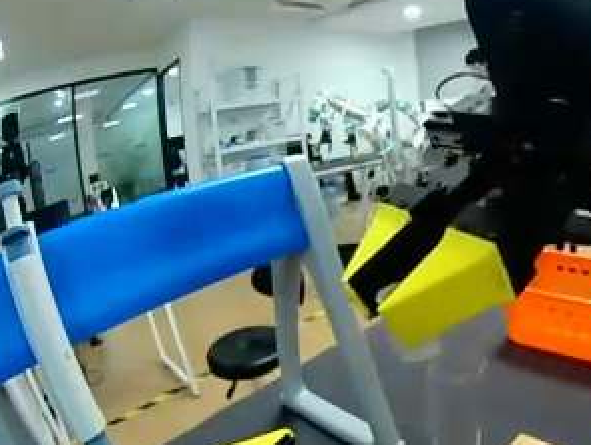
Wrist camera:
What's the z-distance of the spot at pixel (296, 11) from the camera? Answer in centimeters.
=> 488.3 centimeters
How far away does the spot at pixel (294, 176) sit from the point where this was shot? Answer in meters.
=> 0.340 meters
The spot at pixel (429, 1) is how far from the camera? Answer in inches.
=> 174.9 inches
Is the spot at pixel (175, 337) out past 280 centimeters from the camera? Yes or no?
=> no
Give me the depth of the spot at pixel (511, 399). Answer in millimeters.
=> 379 millimeters
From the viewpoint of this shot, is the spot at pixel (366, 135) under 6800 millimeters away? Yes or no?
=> yes
